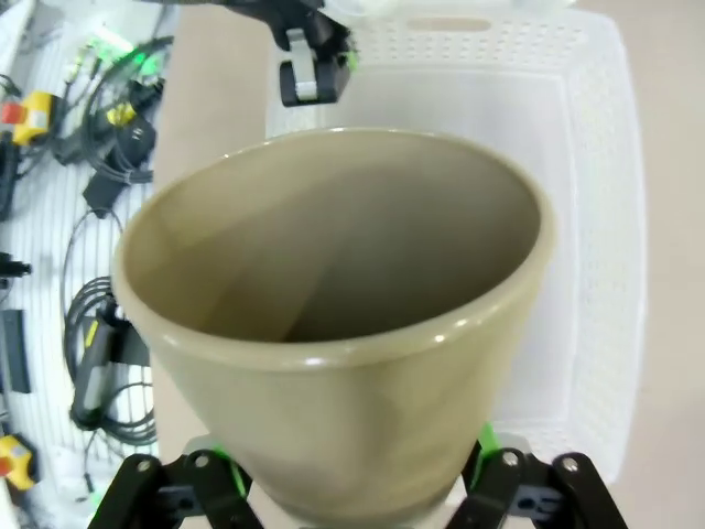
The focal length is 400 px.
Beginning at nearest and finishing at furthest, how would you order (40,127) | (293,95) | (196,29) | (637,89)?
(293,95) → (637,89) → (196,29) → (40,127)

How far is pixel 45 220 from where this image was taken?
1.694 feet

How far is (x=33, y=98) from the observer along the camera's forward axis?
452mm

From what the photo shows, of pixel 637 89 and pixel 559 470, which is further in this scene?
pixel 637 89

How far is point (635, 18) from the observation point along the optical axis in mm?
250

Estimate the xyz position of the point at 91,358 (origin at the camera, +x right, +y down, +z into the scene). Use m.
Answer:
(-0.344, 0.104, 0.439)

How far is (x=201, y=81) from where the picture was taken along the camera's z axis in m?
0.312

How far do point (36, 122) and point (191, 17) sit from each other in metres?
0.376

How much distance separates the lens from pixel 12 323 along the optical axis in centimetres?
51.4

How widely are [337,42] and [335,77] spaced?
0.024 meters

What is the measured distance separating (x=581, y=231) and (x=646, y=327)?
0.308ft

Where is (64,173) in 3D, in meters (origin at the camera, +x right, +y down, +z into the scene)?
(-0.469, -0.170, 0.510)

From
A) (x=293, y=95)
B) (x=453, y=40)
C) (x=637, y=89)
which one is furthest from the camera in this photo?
(x=637, y=89)

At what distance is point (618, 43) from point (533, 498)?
242mm

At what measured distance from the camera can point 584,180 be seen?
0.263m

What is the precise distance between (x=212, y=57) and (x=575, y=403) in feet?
1.385

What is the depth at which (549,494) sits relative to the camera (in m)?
0.083

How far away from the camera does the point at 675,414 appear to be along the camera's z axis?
24.4cm

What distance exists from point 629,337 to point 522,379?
0.295 ft

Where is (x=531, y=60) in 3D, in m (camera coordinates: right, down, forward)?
(0.127, -0.158, 0.240)

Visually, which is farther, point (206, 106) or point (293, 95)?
point (206, 106)

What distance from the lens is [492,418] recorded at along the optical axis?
0.271 meters

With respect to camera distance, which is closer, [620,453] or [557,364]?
[620,453]
